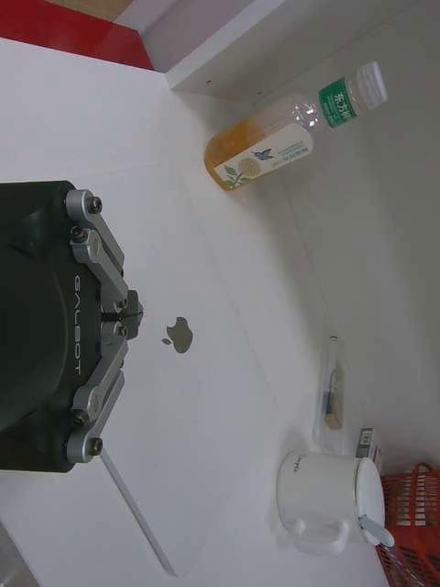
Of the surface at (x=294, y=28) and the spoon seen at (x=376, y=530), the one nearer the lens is the spoon seen at (x=376, y=530).
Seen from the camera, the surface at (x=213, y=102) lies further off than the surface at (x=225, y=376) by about 13.3 cm.
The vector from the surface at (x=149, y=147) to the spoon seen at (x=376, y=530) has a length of 43.4 cm.
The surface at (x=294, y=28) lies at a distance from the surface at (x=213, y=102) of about 13.9 cm.
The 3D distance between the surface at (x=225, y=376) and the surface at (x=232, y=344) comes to 3.7 cm.
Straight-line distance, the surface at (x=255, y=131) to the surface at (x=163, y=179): 12.5 cm.
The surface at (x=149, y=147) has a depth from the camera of 36.5 cm.
